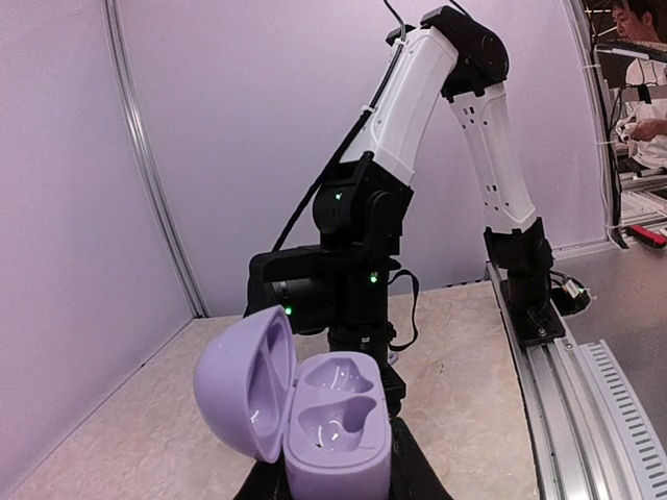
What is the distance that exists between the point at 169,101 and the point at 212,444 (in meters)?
0.753

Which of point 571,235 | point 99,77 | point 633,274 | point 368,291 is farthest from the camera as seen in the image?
point 99,77

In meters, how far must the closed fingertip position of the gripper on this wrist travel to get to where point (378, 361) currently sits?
0.239

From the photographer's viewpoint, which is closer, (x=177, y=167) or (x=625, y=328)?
(x=625, y=328)

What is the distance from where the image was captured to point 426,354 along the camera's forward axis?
1.654ft

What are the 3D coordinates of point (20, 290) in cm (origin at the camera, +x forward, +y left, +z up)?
(48.7, 56.1, -7.0)

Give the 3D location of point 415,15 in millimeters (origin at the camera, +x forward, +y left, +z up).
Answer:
(598, -155, 453)

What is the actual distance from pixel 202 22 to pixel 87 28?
0.321 meters

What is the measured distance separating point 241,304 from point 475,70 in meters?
0.776

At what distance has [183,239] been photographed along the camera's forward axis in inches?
35.60

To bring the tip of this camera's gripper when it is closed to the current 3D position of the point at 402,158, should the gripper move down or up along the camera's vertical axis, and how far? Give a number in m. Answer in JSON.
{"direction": "up", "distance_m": 0.133}

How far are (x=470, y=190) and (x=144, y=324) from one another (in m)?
0.775

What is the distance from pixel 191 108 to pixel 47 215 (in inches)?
15.95

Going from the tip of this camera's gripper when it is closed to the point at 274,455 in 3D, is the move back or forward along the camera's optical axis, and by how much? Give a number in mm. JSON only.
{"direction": "back", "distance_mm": 31}

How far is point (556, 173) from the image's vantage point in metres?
0.631

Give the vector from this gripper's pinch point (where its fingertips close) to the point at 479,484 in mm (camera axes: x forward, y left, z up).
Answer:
(180, -133, -165)

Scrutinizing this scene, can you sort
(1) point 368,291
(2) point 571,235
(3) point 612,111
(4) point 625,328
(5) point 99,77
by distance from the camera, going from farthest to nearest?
(5) point 99,77 > (2) point 571,235 > (3) point 612,111 > (4) point 625,328 > (1) point 368,291

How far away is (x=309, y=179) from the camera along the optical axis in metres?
0.768

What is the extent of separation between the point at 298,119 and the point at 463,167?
0.347 metres

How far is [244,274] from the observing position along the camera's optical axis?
0.893 m

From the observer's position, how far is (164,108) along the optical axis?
2.595 feet

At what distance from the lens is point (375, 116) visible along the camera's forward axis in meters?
0.320

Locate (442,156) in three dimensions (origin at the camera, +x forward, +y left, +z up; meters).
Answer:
(0.683, -0.210, 0.183)

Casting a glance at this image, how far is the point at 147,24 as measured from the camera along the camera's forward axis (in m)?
0.723

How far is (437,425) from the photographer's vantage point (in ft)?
1.207

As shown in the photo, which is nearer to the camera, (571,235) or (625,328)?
(625,328)

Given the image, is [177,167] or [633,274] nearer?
[633,274]
